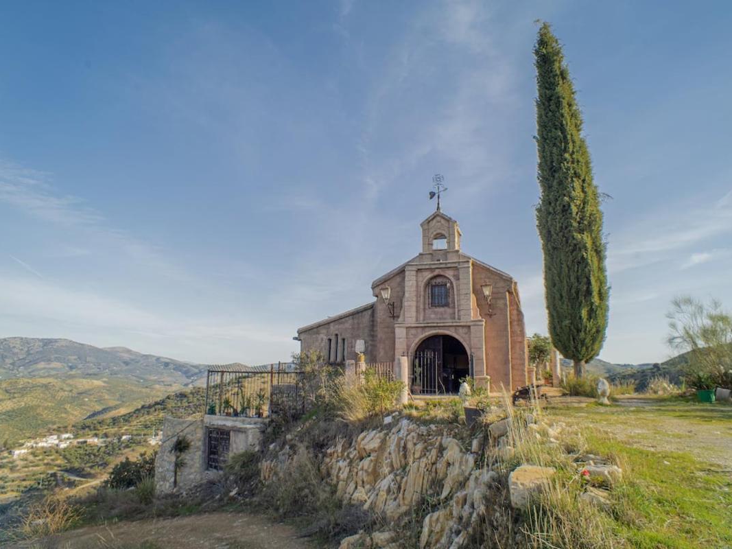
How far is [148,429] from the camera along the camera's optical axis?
46247mm

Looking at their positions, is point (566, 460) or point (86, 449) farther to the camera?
point (86, 449)

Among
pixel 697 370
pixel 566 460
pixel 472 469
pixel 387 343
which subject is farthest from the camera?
pixel 387 343

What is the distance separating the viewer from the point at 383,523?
8.08 metres

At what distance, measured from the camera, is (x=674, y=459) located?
18.5 ft

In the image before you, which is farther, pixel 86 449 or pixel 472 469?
pixel 86 449

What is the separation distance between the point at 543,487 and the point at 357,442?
6.85m

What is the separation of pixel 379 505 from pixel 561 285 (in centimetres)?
1167

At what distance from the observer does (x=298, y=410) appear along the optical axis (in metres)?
14.9

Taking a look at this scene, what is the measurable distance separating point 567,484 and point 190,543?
31.8ft

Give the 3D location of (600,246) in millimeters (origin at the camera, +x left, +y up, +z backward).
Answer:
(-9760, 1155, -16012)

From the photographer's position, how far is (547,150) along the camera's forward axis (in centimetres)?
1698

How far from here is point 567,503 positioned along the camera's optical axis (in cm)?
428

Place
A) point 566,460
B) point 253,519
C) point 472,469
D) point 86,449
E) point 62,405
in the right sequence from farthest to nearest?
point 62,405 → point 86,449 → point 253,519 → point 472,469 → point 566,460

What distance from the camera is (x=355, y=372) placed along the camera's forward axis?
1348 centimetres

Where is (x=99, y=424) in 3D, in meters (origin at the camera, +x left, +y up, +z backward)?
(37.57, -21.25, -56.50)

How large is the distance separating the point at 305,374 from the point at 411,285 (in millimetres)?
6661

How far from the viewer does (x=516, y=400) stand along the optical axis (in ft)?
39.4

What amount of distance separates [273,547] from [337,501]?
72.9 inches

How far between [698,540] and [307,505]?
9467 millimetres

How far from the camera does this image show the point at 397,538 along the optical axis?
717cm

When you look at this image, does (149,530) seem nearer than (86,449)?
Yes

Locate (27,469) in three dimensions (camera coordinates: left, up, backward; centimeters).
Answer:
(3537, -2041, -4208)
